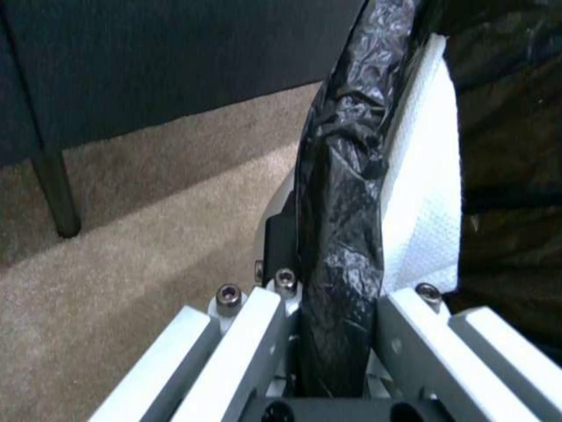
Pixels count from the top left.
Does point (x=217, y=252) appear closer to the camera than point (x=92, y=260) in this picture? -> No
I'm wondering how far point (x=92, y=260) is from point (x=57, y=84). Report lengths in cm. Round it. Use a full sentence. -> Going straight from point (x=57, y=84) to point (x=92, y=260) covers 25 cm.
How far away from the viewer does point (x=133, y=38) sit in cm? Round it. Use a full sentence. -> The camera sees point (x=133, y=38) at a depth of 20 cm.
Which is farther out, point (x=176, y=48) or point (x=36, y=268)? Use a full sentence. -> When point (x=176, y=48) and point (x=36, y=268) are compared by camera distance, the farther is point (x=36, y=268).
Point (x=17, y=104) — depth in cm? Round it. Use a full sentence. -> In this image, the depth of point (x=17, y=104) is roughly 18 cm.
Point (x=17, y=104) and point (x=133, y=38): distance in cm? Round it. Use a full sentence. -> The distance of point (x=17, y=104) from point (x=133, y=38) is about 8 cm.
Distance of point (x=57, y=84) from the lens in cm? Round it. Use a full sentence. -> The depth of point (x=57, y=84) is 19 cm.
